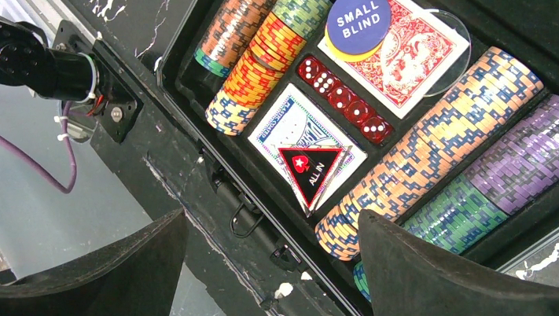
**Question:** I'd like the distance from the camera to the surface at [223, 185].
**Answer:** 13.6 inches

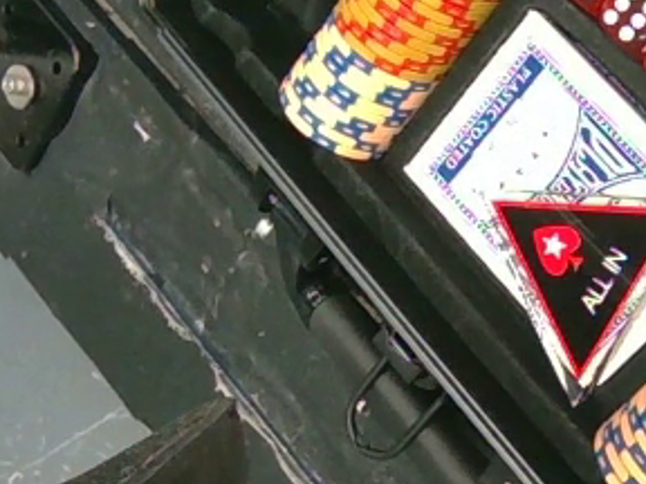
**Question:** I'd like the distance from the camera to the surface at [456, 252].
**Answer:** 11.8 inches

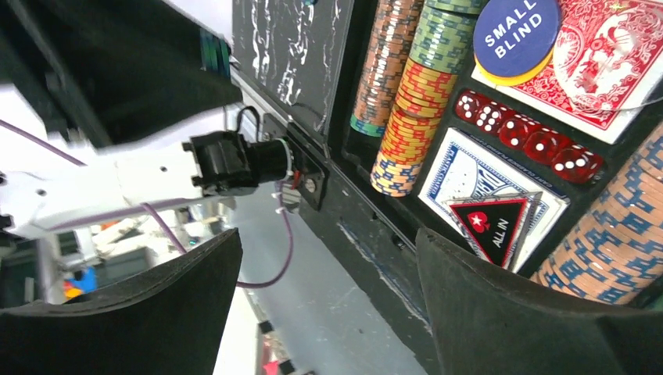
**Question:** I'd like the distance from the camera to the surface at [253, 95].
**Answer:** 23.9 inches

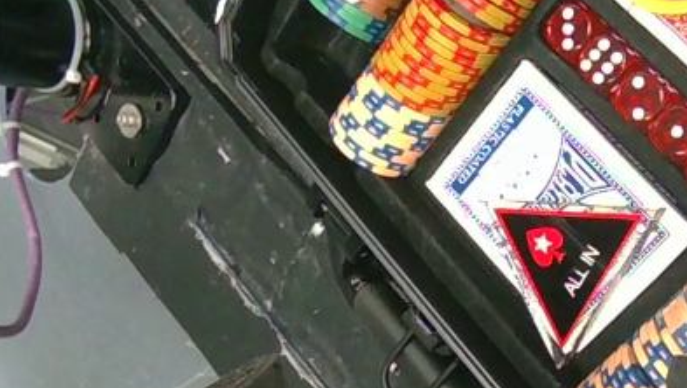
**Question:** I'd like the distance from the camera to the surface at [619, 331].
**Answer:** 10.1 inches

